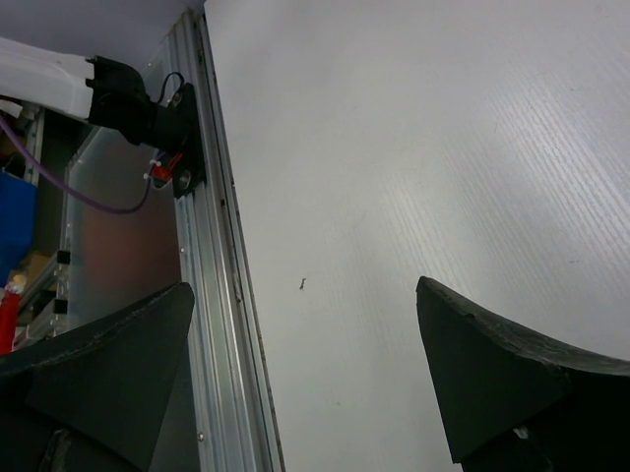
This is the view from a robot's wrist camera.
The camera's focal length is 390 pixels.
Prompt: Is point x=103, y=206 in excess of 130 centimeters from the lens? Yes or no?
Response: No.

Prompt: Range to point x=143, y=404, in cm? Leave out the unit.
Response: 10.7

Prompt: Estimate the camera's range to point x=343, y=431. Use cm. Leave out the unit.
Response: 32.1

Prompt: Tell me which of point x=22, y=215 and point x=486, y=305 is more distant from the lens.
Response: point x=22, y=215

Prompt: Tell me the distance between the camera and point x=229, y=387. Use cm. Leave out the unit.
Response: 42.1

Prompt: please estimate depth for point x=202, y=428
Use cm. Leave out the unit.
Response: 43.7

